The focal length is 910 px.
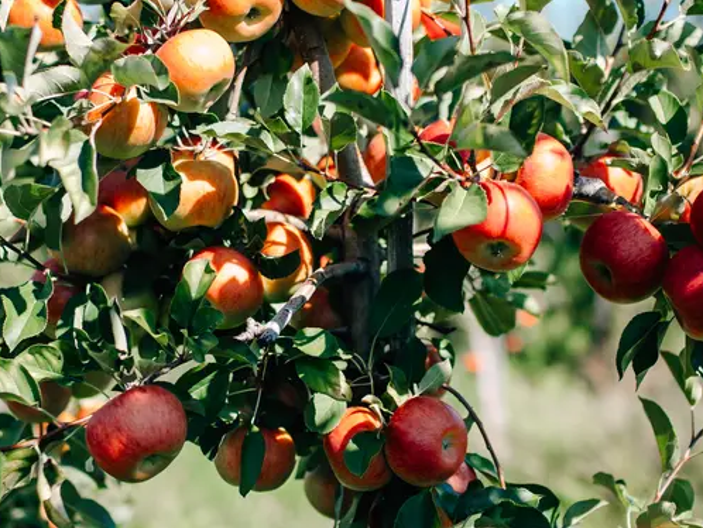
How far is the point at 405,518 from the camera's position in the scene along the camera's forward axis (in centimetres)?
105

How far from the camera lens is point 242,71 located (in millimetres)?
1229

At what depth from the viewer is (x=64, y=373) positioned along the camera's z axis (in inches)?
40.5

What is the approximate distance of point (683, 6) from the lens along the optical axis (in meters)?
1.20

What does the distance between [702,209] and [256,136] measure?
0.50 meters

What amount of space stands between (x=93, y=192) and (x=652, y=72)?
2.81 ft

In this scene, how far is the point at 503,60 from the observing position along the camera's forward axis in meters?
0.86

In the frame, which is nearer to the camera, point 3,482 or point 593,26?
point 3,482

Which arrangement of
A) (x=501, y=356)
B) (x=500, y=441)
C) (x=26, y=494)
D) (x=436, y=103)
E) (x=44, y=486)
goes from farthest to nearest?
1. (x=501, y=356)
2. (x=500, y=441)
3. (x=26, y=494)
4. (x=436, y=103)
5. (x=44, y=486)

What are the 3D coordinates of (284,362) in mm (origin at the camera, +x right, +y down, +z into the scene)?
(-85, 124, 1149)

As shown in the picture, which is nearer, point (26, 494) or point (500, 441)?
point (26, 494)

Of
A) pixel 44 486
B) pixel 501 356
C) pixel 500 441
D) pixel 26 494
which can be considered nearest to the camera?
pixel 44 486

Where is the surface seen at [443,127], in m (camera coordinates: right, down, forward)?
(0.11, -0.16, 1.08)

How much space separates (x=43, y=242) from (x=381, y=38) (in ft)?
1.83

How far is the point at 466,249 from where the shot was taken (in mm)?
1042

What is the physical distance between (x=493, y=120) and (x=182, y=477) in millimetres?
5558

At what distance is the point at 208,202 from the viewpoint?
109 centimetres

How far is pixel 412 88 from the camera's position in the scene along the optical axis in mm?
1237

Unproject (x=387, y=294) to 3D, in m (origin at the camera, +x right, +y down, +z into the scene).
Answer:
(0.04, 0.04, 1.14)

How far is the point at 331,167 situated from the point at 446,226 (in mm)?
389

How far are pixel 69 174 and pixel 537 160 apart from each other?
518 mm

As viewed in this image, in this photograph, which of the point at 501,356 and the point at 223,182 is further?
the point at 501,356

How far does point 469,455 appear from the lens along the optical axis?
1.33 metres
